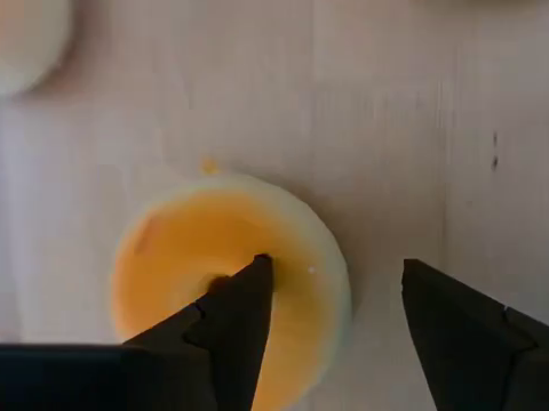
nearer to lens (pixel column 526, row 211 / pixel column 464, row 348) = Pixel column 464, row 348.
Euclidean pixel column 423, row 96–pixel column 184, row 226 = 89 mm.
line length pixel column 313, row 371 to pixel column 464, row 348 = 59 mm.
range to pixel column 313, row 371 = 116 mm.
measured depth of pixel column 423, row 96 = 120 mm.
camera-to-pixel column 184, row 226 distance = 117 mm.
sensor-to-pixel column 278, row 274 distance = 112 mm.
